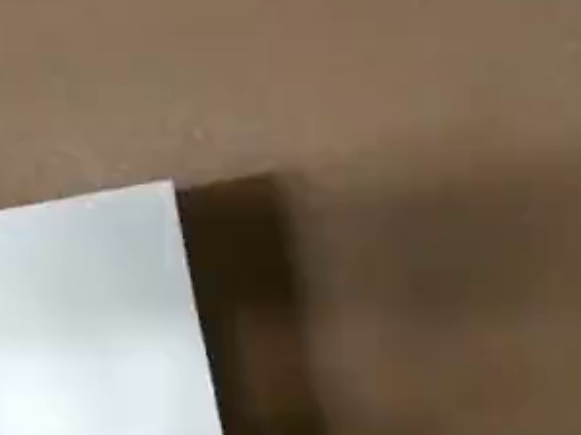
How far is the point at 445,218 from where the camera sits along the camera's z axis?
5.34 inches

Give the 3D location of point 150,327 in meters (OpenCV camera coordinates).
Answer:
(-0.027, 0.022, 0.150)

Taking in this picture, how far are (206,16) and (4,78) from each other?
5.1cm

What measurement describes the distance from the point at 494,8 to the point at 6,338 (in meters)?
0.12

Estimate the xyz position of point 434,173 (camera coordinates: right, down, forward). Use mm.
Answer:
(26, -8, 136)

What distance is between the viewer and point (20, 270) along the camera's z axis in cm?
16.0

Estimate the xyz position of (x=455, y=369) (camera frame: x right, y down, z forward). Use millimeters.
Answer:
(31, 29, 137)

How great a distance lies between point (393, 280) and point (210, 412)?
0.146 feet

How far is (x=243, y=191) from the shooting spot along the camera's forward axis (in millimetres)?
151

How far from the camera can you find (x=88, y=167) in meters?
0.17

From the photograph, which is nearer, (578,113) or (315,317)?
(578,113)

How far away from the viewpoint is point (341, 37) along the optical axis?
0.14m

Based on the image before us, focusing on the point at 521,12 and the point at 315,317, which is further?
the point at 315,317

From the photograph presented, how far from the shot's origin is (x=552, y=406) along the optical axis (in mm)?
131

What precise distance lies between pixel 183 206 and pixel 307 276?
0.099 feet

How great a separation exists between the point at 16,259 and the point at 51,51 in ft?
0.15

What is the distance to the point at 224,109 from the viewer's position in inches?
5.98

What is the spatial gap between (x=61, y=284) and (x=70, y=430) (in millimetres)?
32

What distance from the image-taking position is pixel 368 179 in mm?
141

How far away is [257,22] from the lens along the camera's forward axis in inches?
5.80

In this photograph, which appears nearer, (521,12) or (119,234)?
(521,12)
